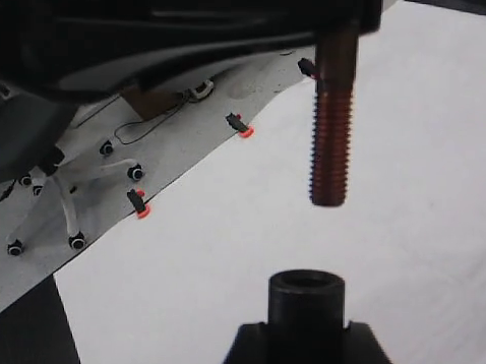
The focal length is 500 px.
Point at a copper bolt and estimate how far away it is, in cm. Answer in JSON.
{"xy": [338, 46], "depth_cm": 10.4}
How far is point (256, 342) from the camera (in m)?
0.10
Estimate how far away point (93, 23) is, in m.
0.10
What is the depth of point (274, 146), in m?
0.62
